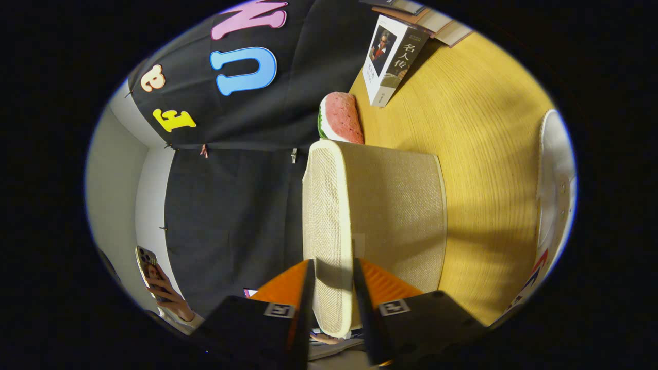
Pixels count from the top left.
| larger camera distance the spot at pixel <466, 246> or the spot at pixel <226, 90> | spot at pixel <226, 90> |
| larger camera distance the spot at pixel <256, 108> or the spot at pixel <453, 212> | spot at pixel <256, 108> |
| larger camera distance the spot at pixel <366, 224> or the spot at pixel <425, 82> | spot at pixel <425, 82> |
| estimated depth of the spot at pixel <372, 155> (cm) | 18.3 |
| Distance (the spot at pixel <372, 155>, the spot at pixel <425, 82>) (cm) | 21.7 |
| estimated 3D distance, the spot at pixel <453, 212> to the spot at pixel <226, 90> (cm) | 98.7 |
